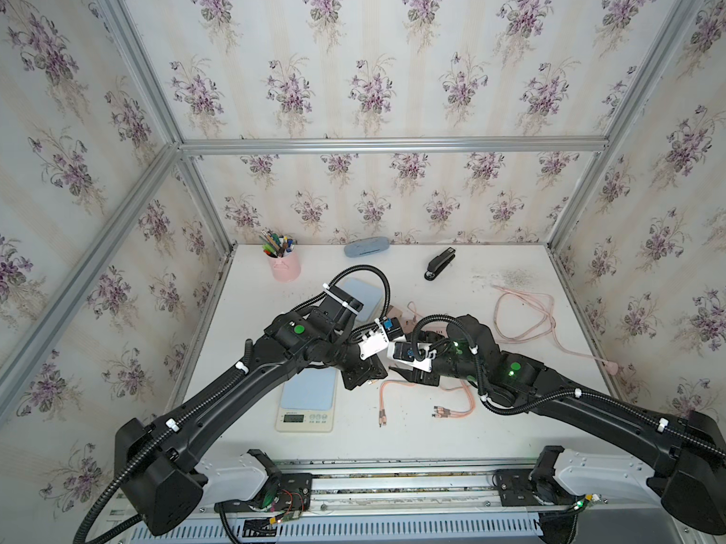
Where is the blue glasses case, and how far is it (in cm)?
(367, 246), 118.1 cm
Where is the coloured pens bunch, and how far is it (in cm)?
(277, 246), 107.3 cm
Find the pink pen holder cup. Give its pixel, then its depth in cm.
(287, 268), 105.5 cm
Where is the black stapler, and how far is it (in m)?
(436, 265), 1.104 m
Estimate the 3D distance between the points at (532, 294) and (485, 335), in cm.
61.2
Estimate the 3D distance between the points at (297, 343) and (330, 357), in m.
0.110
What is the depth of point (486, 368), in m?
0.564
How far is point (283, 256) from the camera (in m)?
1.034
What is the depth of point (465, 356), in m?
0.565
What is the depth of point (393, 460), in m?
0.808
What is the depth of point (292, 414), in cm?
83.1
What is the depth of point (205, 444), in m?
0.427
